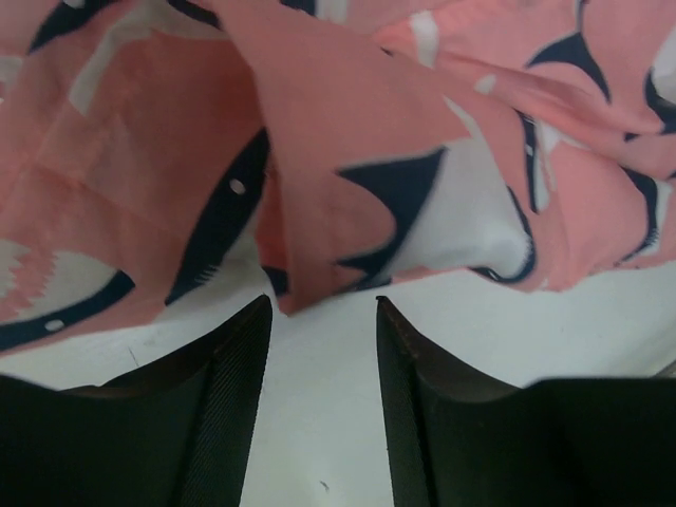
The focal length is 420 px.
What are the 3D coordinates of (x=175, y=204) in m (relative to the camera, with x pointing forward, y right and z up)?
(0.125, -0.049, 0.016)

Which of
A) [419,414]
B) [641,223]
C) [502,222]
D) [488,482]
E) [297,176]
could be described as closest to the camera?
[488,482]

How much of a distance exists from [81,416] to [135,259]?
9.0 centimetres

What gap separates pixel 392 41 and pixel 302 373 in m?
0.154

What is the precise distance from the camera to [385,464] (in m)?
0.278

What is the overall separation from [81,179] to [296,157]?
0.197 feet

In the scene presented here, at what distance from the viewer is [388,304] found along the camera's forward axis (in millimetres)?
137

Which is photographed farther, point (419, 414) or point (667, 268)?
point (667, 268)

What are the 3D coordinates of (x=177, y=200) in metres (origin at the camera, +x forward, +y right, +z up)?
(0.124, -0.048, 0.017)

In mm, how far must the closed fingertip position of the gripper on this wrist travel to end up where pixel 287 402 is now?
89

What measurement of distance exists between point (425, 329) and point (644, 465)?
0.208 meters

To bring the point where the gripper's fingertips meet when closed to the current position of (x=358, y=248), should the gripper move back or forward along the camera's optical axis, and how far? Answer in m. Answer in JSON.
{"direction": "back", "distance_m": 0.035}

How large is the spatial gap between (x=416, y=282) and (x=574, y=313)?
157 mm

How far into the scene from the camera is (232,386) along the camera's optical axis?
96mm

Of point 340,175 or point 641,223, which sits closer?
point 340,175

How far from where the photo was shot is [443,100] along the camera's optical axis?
4.97 inches

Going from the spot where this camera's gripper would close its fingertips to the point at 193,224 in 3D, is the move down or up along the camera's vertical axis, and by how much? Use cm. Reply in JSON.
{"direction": "up", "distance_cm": 2.7}

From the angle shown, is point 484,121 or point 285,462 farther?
point 285,462

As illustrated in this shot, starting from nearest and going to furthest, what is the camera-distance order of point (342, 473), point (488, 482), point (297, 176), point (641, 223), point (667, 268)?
point (488, 482), point (297, 176), point (641, 223), point (342, 473), point (667, 268)

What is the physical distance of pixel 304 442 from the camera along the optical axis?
0.764ft

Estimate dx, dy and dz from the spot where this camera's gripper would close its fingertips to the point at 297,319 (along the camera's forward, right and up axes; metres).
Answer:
(0.044, -0.013, -0.012)

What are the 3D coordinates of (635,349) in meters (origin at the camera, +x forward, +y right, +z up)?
(0.373, 0.270, -0.083)

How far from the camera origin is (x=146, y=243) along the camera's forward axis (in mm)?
126

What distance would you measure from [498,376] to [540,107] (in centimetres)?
18.8

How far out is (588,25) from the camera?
170 millimetres

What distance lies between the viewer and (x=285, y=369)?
0.667 feet

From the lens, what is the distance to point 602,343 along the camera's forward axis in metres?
0.340
